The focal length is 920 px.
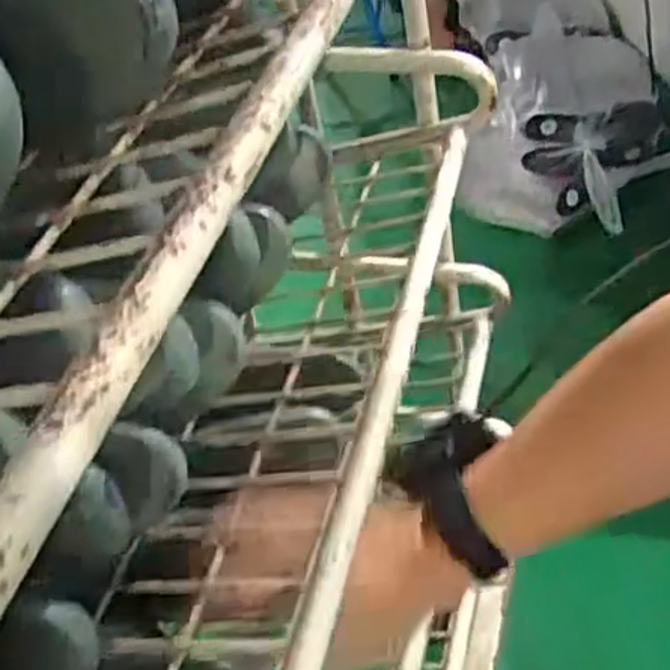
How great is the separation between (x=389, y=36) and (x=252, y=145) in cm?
38.1

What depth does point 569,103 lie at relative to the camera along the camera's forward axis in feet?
4.88

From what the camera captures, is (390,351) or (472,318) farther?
(472,318)

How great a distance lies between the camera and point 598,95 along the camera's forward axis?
4.922 ft

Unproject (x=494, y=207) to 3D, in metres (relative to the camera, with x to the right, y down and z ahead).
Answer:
(0.283, -0.227, 1.592)

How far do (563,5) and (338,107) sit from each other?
1.17m

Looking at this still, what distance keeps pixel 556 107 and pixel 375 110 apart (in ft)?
2.94

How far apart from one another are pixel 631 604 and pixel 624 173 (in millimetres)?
744

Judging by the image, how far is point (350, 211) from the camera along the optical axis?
2.200 ft

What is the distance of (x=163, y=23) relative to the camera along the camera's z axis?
34.5cm

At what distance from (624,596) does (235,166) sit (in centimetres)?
103.1

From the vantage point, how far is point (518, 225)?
161.4cm

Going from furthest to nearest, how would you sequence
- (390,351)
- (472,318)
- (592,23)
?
1. (592,23)
2. (472,318)
3. (390,351)

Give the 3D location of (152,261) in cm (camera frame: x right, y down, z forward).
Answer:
(-5.2, -2.2, 27.1)

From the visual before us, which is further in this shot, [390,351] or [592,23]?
[592,23]

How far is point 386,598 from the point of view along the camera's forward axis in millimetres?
522

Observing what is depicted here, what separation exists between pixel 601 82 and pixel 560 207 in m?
0.23

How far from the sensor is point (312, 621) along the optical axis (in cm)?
41.5

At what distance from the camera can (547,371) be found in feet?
5.37

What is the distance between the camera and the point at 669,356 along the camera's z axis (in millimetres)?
491

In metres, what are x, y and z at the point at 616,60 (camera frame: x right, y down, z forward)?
(0.510, -0.497, 1.586)

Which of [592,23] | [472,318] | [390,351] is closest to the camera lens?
[390,351]
